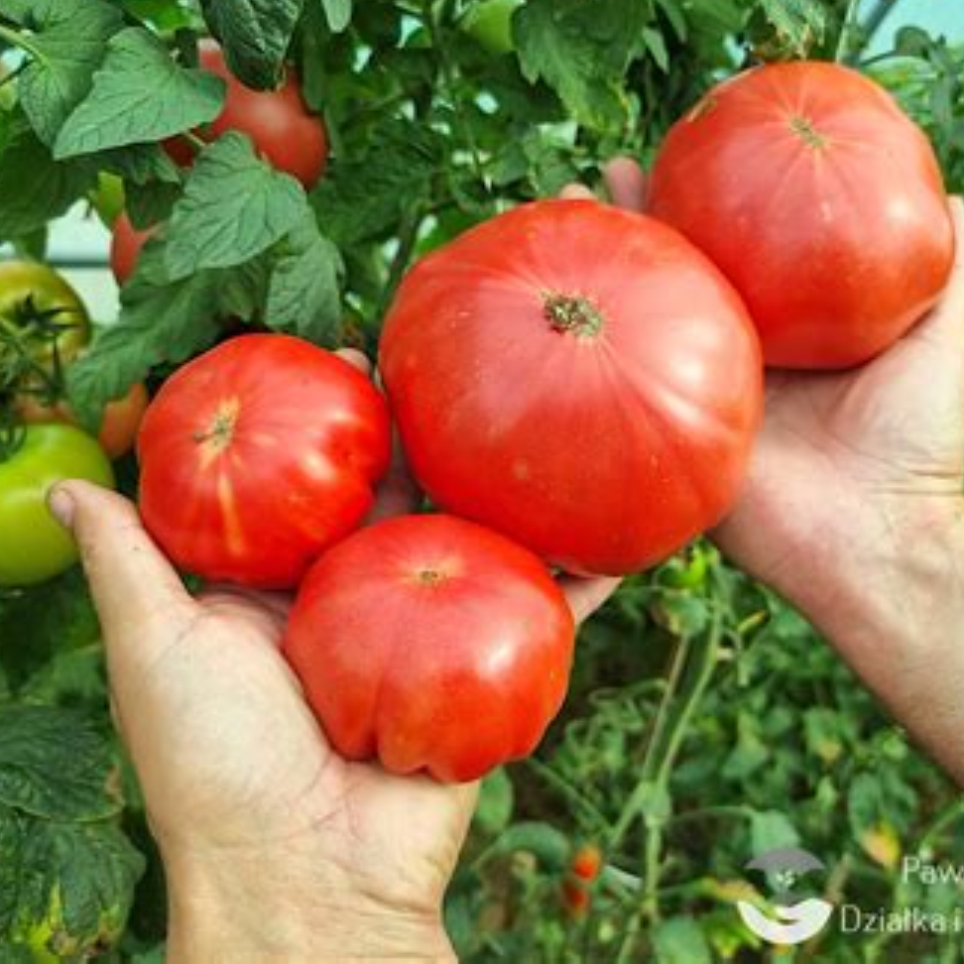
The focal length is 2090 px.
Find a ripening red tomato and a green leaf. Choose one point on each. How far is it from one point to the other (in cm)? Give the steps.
Ripening red tomato: at (575, 385), depth ≈ 79.3 cm
Green leaf: at (43, 879), depth ≈ 82.4 cm
Offset in the image plane ≈ 28.6 cm
Depth offset = 82.4 - 79.3 = 3.1 cm
Straight-line distance = √(offset in the image plane² + depth offset²) = √(28.6² + 3.1²) = 28.8 cm
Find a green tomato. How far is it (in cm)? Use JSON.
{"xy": [10, 507], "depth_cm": 85.6}
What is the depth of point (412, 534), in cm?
79.1
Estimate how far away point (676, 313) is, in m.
0.81
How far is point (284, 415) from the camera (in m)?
0.79
